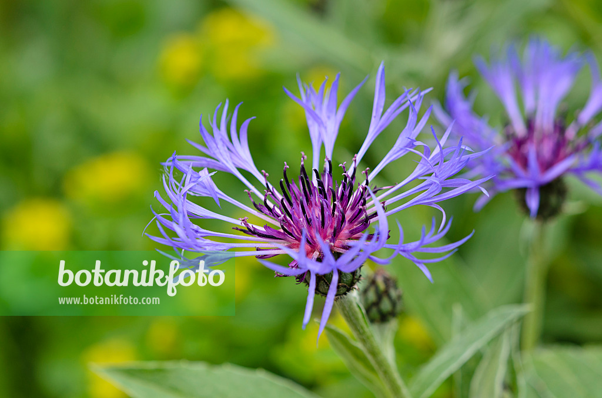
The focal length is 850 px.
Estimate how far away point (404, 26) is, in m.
0.28
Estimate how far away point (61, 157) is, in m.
0.29
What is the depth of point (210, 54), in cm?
28.7
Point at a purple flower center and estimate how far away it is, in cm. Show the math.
Location: (314, 211)
Edges: (234, 228), (383, 202)
Span in pixels = √((383 - 234)² + (228 - 202)²) = 151 px
Real span ≈ 2.5 cm
Distance from the camera = focal length × real span / span in pixels = 850 × 2.5 / 151 = 14.1 cm
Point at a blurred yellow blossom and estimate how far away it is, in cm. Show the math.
Location: (107, 178)
Edges: (64, 188), (149, 169)
Span in pixels = √((149 - 64)² + (188 - 169)²) = 87 px
Real span ≈ 2.7 cm
Distance from the camera = focal length × real span / span in pixels = 850 × 2.7 / 87 = 26.4 cm
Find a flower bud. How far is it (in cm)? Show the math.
Location: (381, 297)
Edges: (379, 268), (383, 321)
Span in pixels = √((383 - 379)² + (321 - 268)²) = 53 px
Real span ≈ 1.0 cm
Distance from the camera = focal length × real span / span in pixels = 850 × 1.0 / 53 = 16.0 cm
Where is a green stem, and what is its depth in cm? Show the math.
Location: (534, 287)
Edges: (529, 350), (538, 221)
Span in pixels = √((538 - 529)² + (350 - 221)²) = 129 px
Real span ≈ 2.9 cm
Distance from the camera = focal length × real span / span in pixels = 850 × 2.9 / 129 = 19.1 cm
